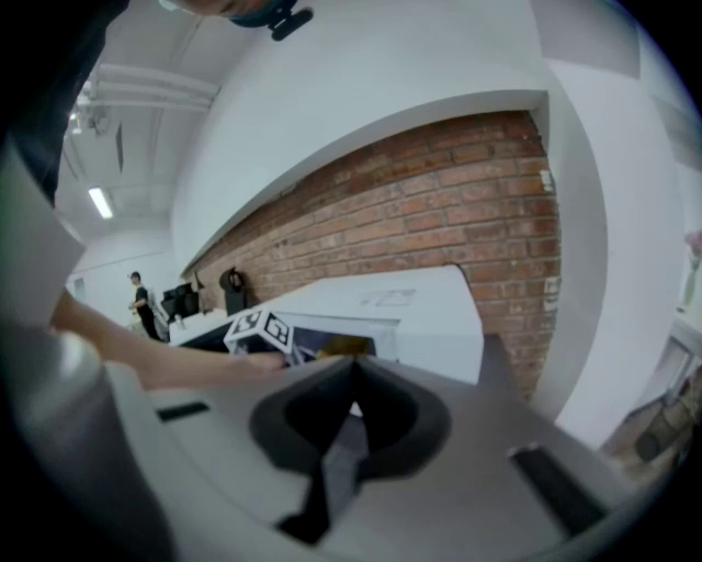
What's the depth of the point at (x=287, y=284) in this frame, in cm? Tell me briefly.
The point at (x=287, y=284) is at a depth of 85.4 cm.
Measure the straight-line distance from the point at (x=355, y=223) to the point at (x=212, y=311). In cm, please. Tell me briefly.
The distance from the point at (x=355, y=223) to the point at (x=212, y=311) is 210.2 cm.
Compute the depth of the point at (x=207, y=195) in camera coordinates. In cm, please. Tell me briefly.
The distance between the lens and the point at (x=207, y=195) is 93.2 cm.
